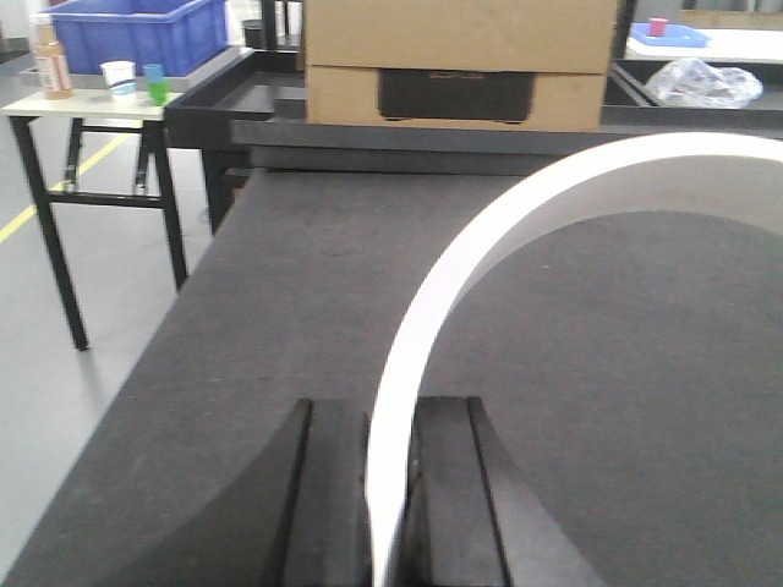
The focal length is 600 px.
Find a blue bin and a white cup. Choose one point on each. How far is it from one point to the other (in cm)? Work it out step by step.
Blue bin: at (175, 33), depth ≈ 172.1 cm
White cup: at (118, 72), depth ≈ 163.2 cm
Difference across the image ≈ 18.7 cm
Depth difference = 172.1 - 163.2 = 8.9 cm
Total distance = sqrt(difference across the image^2 + depth difference^2) = sqrt(18.7^2 + 8.9^2) = 20.7 cm
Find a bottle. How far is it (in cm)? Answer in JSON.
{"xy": [50, 54], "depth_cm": 155.3}
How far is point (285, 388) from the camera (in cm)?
56.6
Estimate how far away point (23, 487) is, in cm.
151.9
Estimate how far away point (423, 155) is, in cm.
103.6
